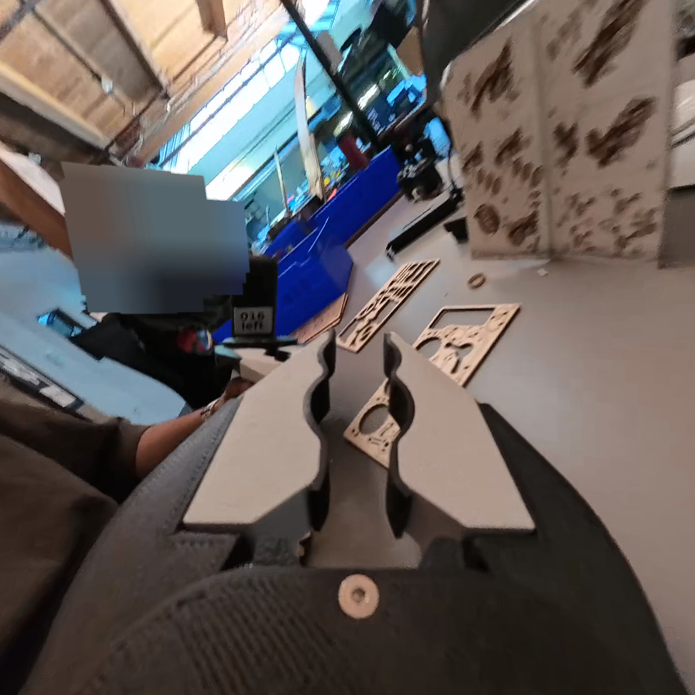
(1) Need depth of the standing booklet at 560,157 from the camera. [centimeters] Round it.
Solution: 24cm
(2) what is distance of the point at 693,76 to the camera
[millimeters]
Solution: 333mm
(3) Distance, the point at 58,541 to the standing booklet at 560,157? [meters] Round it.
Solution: 0.49m
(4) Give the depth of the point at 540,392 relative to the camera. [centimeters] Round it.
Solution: 20cm
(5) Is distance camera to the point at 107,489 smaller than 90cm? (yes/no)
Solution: yes
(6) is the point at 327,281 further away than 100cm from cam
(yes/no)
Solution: no
